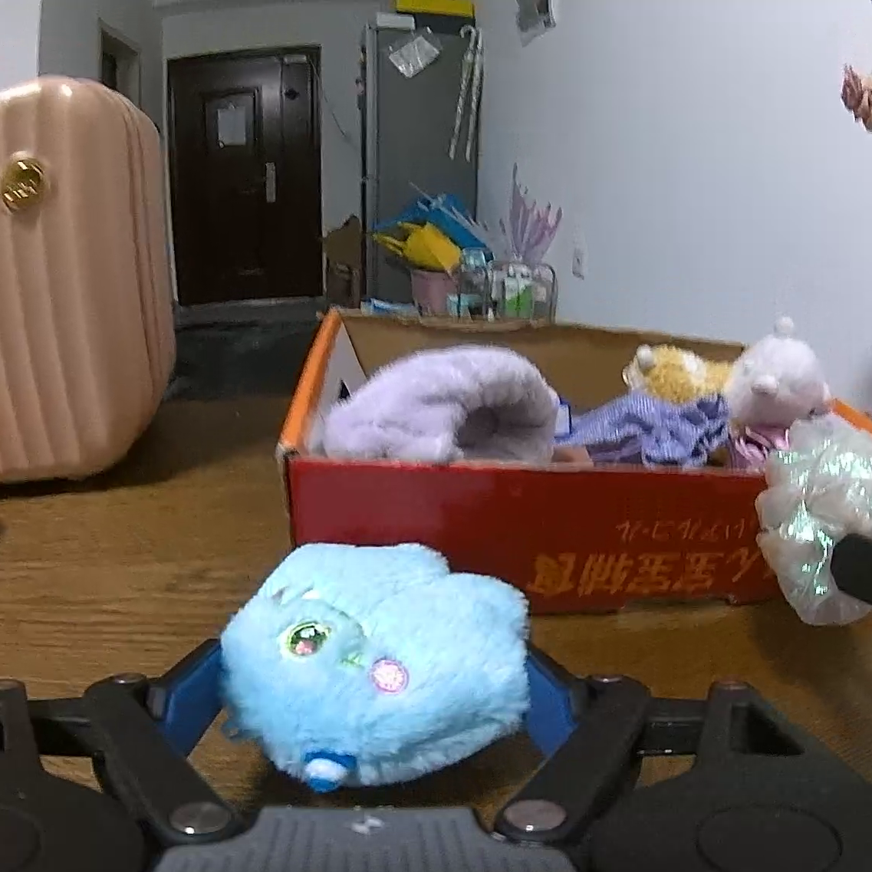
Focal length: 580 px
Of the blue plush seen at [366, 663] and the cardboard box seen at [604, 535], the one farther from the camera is the cardboard box.
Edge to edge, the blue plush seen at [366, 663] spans 2.9 in.
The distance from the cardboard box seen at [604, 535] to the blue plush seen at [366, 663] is 4.5 in.
